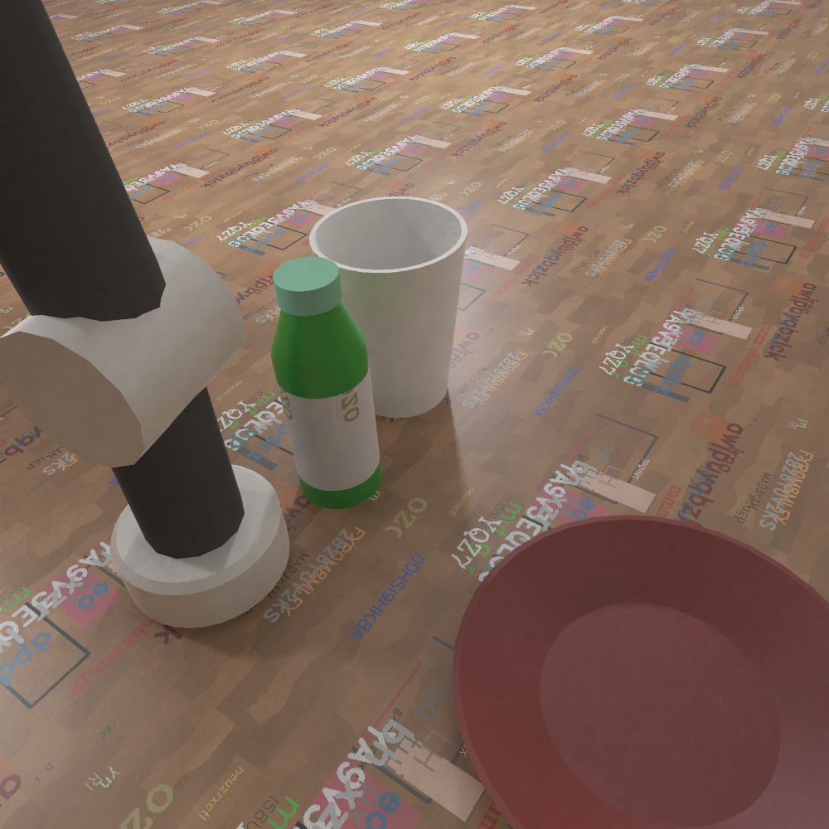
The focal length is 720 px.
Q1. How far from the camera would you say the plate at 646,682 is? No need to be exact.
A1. 311 mm

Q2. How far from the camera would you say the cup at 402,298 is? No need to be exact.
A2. 380 mm

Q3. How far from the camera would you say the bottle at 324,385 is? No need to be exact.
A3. 339 mm

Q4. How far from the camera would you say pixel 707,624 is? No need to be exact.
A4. 330 mm

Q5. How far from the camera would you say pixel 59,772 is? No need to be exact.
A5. 299 mm

